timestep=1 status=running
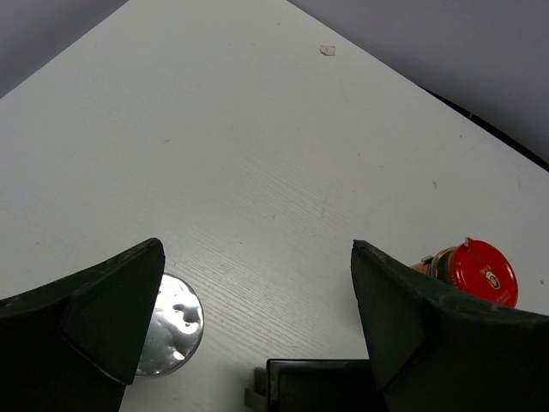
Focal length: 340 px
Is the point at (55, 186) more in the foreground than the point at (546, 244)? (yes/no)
yes
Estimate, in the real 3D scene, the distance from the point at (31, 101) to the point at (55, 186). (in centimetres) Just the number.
10.8
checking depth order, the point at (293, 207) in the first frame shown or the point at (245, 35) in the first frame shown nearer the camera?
point at (293, 207) in the first frame shown
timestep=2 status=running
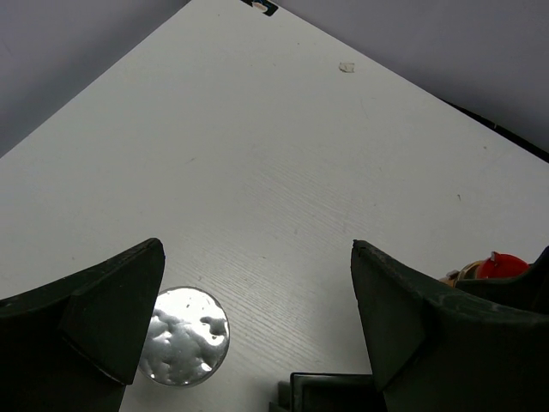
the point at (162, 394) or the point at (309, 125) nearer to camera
point at (162, 394)
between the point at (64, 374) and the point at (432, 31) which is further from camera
point at (432, 31)
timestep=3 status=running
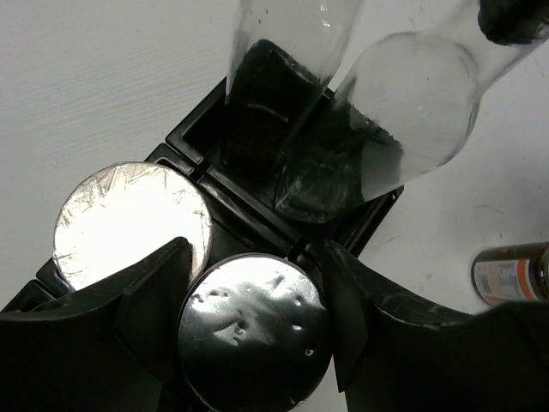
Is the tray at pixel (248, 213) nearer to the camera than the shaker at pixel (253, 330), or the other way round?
shaker
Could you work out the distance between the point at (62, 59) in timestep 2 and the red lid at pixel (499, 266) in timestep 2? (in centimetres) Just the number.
52.7
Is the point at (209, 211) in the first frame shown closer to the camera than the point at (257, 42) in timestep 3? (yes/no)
no
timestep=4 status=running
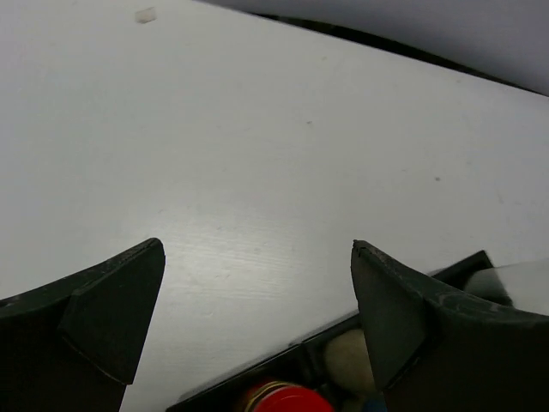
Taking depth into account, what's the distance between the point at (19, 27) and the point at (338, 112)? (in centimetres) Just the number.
41.6
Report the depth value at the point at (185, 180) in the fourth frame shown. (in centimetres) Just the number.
39.4
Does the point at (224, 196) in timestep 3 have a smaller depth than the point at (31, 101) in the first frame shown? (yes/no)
yes
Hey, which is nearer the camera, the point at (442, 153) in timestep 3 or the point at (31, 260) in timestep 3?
point at (442, 153) in timestep 3
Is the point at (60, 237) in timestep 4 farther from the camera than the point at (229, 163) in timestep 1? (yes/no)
no
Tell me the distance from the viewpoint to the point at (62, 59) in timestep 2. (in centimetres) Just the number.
41.7
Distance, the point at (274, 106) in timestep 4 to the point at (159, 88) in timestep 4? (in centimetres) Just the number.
14.9
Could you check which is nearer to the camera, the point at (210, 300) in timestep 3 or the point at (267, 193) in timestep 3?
point at (210, 300) in timestep 3
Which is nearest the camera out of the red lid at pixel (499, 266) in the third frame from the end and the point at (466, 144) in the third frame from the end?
red lid at pixel (499, 266) in the third frame from the end
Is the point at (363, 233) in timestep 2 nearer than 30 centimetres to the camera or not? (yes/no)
no
